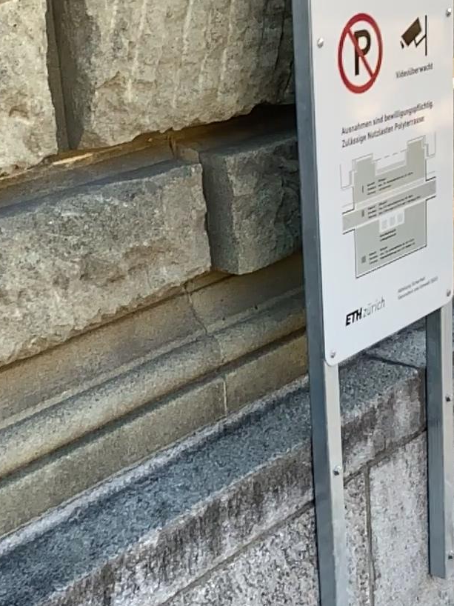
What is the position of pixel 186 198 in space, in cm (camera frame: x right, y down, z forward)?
(-7, -17, 194)

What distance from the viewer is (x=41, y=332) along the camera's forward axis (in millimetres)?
1736

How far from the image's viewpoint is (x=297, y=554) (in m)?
2.11

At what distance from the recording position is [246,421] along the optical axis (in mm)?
2131

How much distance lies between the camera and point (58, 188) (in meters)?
1.79

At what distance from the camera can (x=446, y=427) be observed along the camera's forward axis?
7.87ft

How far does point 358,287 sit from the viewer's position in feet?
6.81

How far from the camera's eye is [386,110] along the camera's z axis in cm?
205

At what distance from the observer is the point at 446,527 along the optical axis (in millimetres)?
2478

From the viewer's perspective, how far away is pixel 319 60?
190 cm
